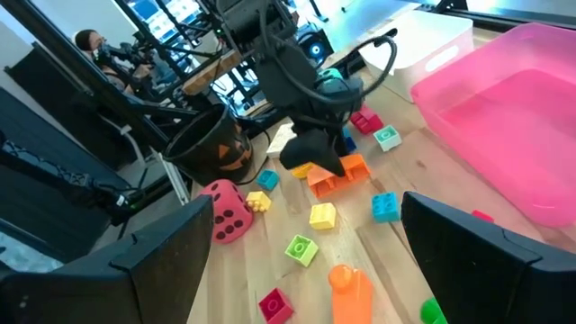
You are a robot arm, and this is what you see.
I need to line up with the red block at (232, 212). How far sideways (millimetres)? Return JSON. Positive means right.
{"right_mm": -102}
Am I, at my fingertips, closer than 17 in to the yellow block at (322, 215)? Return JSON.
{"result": true}
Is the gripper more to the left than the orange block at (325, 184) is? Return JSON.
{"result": true}
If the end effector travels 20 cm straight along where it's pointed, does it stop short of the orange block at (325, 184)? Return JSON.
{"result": true}
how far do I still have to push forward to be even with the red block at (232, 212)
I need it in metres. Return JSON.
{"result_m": 0.332}
